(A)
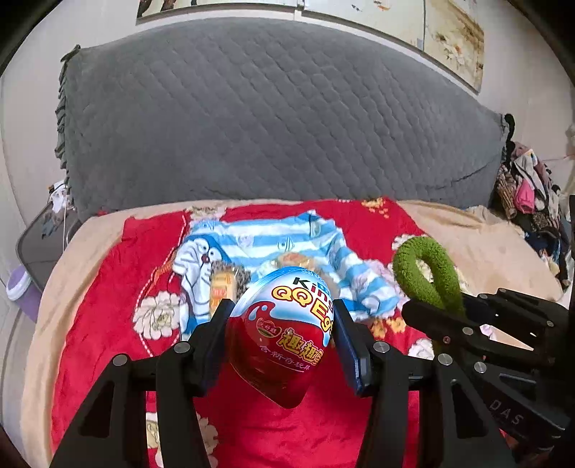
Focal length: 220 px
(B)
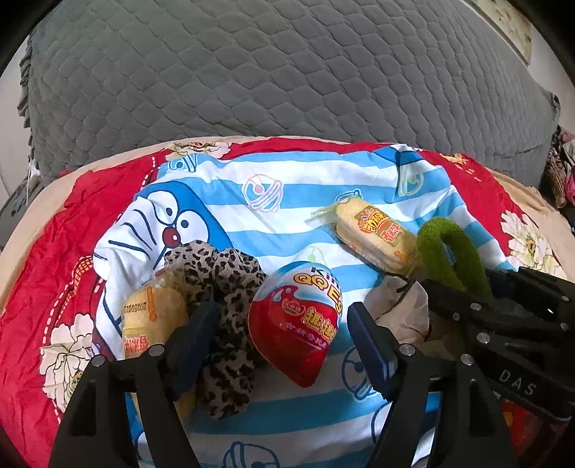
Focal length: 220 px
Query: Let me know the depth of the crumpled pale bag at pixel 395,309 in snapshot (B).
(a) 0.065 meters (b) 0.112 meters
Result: b
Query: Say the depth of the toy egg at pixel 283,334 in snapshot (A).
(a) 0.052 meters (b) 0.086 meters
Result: b
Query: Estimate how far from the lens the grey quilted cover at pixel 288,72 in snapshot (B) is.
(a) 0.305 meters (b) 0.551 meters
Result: a
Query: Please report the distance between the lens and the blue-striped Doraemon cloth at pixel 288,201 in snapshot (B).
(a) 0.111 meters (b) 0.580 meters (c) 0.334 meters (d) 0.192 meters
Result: d
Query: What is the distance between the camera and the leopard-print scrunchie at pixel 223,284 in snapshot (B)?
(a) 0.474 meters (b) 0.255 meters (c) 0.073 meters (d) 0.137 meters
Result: d
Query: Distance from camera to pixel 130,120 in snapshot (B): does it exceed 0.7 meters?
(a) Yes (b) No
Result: b
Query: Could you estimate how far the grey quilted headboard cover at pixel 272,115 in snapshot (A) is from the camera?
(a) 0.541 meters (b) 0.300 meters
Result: a
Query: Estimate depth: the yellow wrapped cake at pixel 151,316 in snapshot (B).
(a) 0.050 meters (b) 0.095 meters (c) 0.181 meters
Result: b
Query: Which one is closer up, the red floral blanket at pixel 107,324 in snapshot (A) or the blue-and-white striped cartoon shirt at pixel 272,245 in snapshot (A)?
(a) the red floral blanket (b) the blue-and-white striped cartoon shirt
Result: a
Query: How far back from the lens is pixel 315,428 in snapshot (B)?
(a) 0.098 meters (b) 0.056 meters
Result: a
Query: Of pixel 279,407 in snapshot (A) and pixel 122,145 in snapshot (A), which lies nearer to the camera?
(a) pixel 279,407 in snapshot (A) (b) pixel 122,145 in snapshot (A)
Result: a
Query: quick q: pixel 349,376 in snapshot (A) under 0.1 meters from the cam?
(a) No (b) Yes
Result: b
